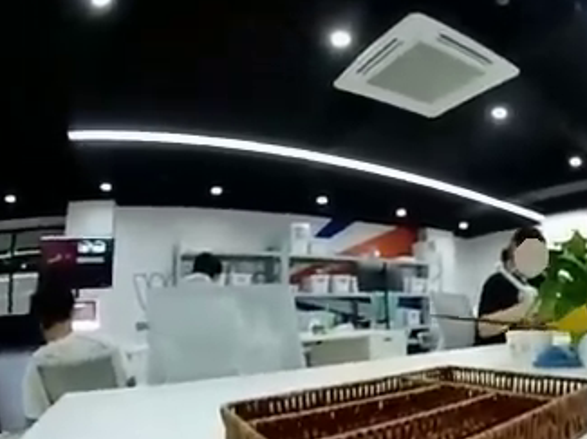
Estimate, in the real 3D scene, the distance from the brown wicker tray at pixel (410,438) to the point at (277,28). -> Approximately 250.0 centimeters
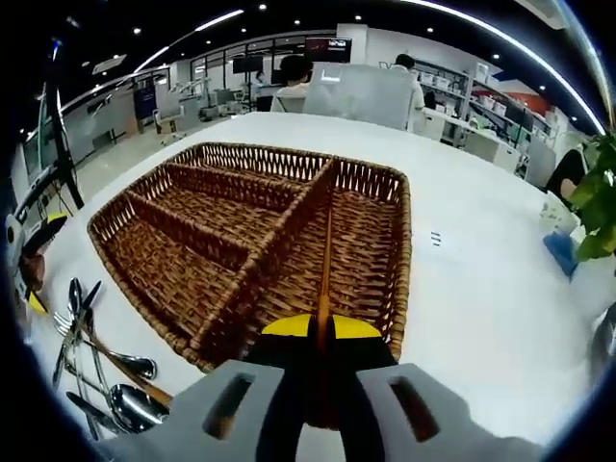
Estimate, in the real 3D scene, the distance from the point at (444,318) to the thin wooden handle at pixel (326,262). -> Approximately 12.0 centimeters
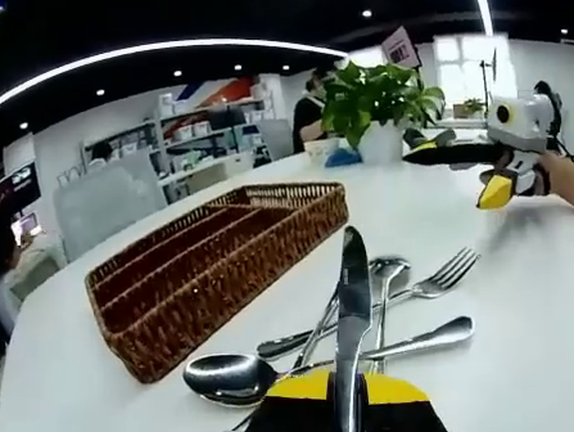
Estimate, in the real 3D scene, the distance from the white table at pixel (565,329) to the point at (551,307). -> Approximately 2.7 centimeters
